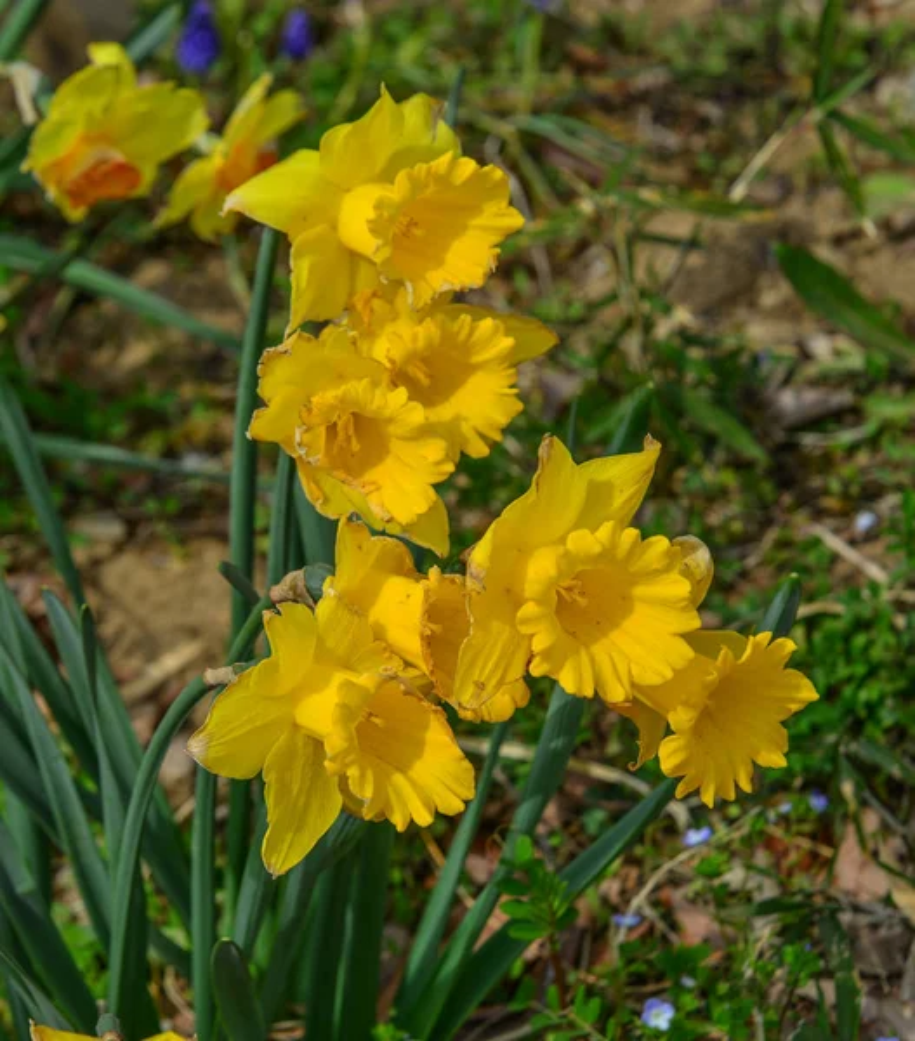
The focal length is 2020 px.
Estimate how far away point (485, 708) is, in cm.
57.0
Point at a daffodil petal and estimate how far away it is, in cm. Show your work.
Position in the image: (297, 800)
Endpoints: (283, 873), (304, 733)
Span in the image = sqrt((304 - 283)^2 + (873 - 733)^2) = 142 px
Real span: about 4.2 cm
Distance = focal length * real span / span in the image = 2020 * 4.2 / 142 = 59.7 cm
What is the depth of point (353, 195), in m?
0.664
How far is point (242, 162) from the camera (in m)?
0.876
